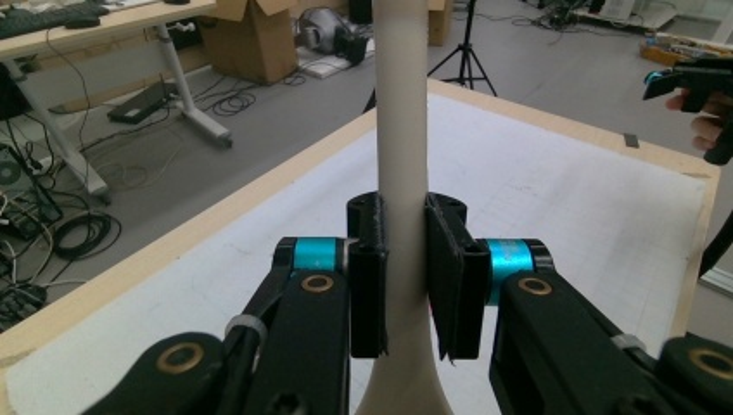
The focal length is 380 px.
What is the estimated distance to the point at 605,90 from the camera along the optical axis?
2198 mm

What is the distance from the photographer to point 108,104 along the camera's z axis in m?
2.162

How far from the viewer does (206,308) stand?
1.396ft

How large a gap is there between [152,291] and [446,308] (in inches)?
18.04

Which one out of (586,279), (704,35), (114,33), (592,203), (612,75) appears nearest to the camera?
(586,279)

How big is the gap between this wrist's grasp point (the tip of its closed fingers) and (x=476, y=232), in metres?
0.414

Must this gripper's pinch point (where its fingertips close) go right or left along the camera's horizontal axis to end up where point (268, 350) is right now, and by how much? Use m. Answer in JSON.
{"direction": "left", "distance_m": 0.024}

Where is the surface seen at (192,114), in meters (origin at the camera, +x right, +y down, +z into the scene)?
(-0.898, -0.478, 1.930)

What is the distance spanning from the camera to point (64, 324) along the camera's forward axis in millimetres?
425

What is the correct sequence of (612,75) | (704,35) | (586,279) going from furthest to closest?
(704,35)
(612,75)
(586,279)

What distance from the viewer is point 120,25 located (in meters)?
1.244

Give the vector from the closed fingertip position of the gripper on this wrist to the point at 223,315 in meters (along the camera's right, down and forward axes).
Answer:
(-0.170, 0.114, 0.305)

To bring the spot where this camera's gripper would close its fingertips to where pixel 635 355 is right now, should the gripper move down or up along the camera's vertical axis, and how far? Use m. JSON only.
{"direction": "down", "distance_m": 0.016}

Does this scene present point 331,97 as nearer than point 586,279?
No

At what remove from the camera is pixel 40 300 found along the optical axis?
1.192m

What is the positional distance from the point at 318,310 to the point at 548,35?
3.441m

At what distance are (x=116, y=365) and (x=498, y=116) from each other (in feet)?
2.336

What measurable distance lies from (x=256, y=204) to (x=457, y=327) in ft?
1.676

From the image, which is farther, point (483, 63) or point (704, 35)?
point (704, 35)

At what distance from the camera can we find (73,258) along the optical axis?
1.330 meters

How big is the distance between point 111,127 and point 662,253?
2.353 metres

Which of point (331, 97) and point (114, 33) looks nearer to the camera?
point (114, 33)

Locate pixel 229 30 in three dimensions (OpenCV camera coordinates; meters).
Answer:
(-0.802, -1.032, 2.174)

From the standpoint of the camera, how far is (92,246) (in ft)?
4.502

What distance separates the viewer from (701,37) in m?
2.766

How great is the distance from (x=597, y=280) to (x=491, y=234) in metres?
0.132

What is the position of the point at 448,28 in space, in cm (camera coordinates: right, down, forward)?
(62.5, -136.7, 285.4)
